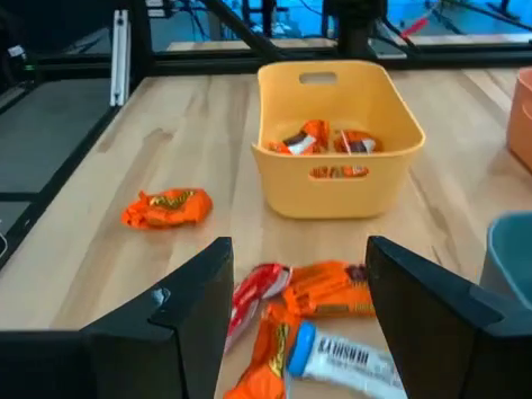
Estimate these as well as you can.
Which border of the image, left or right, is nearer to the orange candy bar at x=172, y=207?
left
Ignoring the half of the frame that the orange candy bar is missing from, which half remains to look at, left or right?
left
